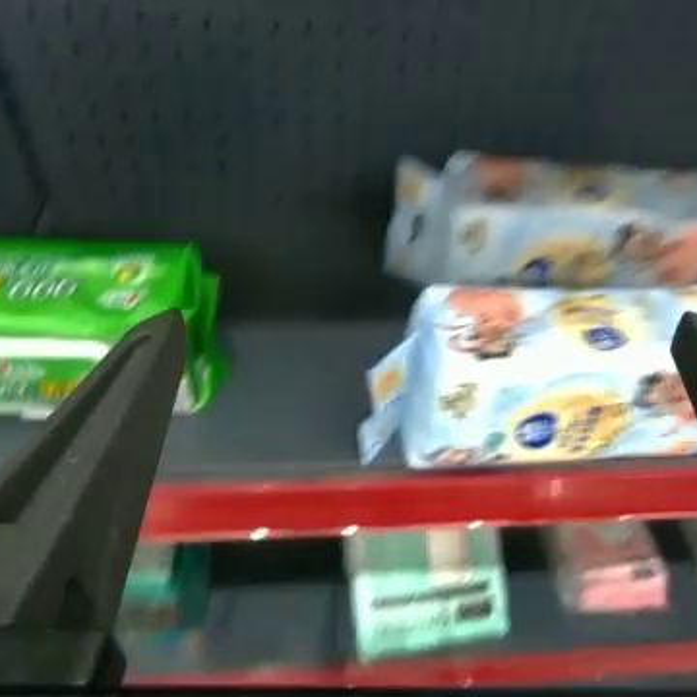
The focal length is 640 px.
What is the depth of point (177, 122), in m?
0.515
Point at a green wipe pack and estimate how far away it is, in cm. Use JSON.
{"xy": [20, 308], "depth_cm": 33.4}
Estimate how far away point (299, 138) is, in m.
0.529
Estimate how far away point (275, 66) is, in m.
0.488
